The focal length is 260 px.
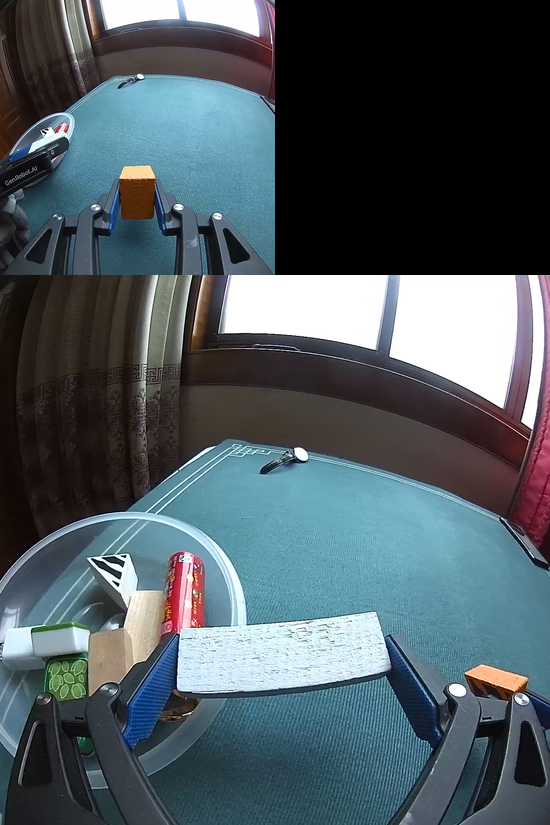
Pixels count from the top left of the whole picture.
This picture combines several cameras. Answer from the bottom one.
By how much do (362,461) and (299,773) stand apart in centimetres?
70.2

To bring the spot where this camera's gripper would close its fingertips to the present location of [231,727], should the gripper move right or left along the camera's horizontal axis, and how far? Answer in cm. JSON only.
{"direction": "left", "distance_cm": 2.9}

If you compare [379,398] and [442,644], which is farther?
[379,398]

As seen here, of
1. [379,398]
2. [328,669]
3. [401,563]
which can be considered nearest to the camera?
[328,669]

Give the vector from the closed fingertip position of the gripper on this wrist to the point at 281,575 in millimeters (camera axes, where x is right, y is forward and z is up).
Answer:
(2, 97, 18)

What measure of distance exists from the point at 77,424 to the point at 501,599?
100.7cm

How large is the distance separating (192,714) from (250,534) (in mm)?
195

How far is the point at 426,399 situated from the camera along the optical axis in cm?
51.6

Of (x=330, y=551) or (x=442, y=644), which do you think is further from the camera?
(x=330, y=551)

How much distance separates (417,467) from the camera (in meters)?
0.622

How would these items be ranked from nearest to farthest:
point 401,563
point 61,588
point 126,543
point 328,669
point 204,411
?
point 328,669
point 61,588
point 126,543
point 401,563
point 204,411

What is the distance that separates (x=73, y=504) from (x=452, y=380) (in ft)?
4.213

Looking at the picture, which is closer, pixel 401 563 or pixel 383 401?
pixel 401 563

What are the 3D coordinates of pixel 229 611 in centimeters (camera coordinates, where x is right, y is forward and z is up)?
(-2.8, 15.4, -3.7)

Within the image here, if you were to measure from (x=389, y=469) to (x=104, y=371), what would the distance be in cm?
85.9

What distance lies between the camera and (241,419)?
663mm

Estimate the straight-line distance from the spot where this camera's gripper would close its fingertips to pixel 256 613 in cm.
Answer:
6.6

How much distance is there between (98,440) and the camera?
1.963 feet

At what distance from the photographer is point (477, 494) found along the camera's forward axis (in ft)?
1.971

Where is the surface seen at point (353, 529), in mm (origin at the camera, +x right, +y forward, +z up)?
(92, 297, 25)

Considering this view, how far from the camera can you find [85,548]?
0.698ft

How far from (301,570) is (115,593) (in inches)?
6.17

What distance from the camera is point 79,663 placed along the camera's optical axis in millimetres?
113

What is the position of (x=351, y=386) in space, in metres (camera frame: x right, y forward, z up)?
(0.193, 0.552, 0.425)

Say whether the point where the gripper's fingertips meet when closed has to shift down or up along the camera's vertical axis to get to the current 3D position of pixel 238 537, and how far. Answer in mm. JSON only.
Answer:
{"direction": "up", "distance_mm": 52}

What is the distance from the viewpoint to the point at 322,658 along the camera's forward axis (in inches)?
3.79

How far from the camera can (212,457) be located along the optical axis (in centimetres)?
44.4
